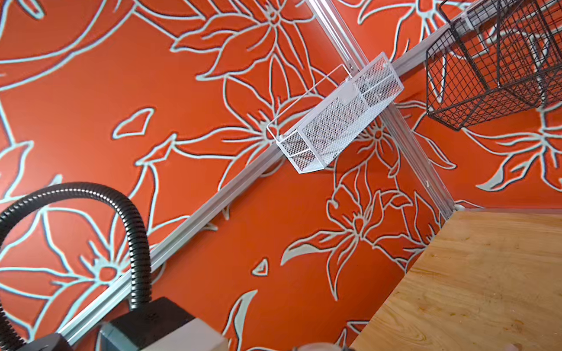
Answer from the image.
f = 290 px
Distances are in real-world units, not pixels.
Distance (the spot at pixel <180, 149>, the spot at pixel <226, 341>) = 537 mm.
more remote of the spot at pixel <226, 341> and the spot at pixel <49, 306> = The spot at pixel <49, 306>.
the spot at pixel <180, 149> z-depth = 622 mm.
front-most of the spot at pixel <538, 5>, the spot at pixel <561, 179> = The spot at pixel <538, 5>.
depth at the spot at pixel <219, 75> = 656 mm.
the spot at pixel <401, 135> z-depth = 749 mm.
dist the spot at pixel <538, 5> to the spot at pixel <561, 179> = 307 mm.
